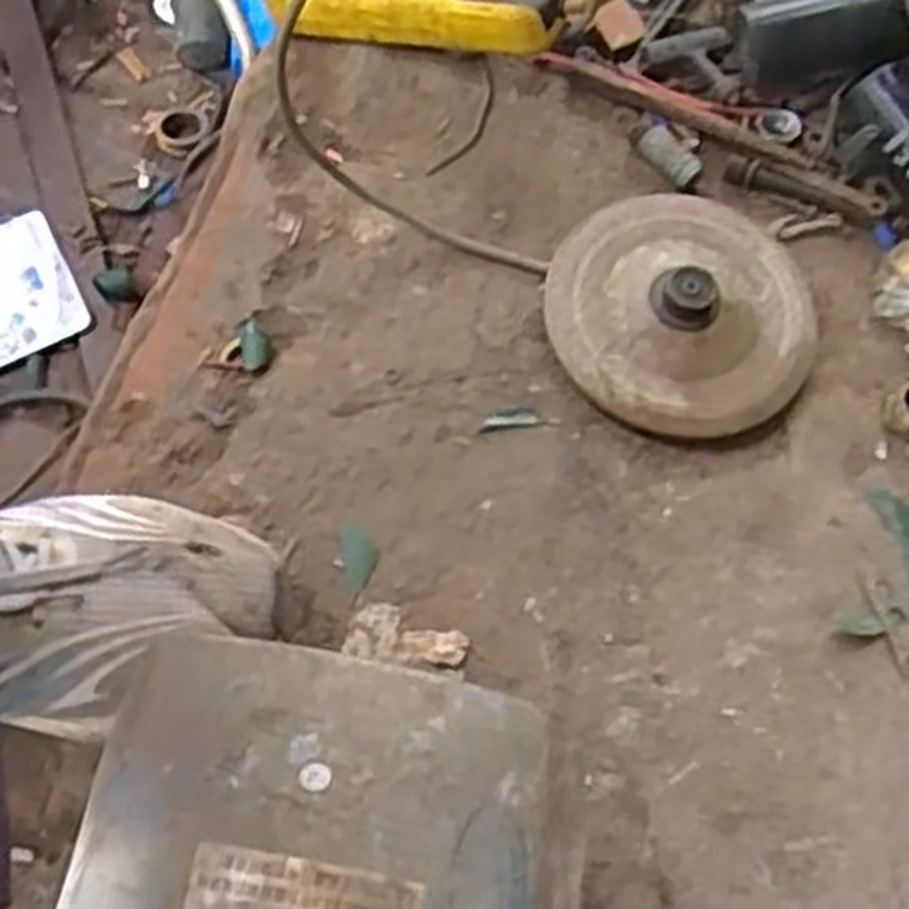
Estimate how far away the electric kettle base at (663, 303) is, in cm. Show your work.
Opposite edges: (543, 317), (817, 317)
Actual size ≈ 14.6 cm
Size in the image = 817 - 543 = 274 px
Focal length ≈ 1170 px
Distance from the camera = focal length × actual size / size in the image = 1170 × 14.6 / 274 = 62.3 cm
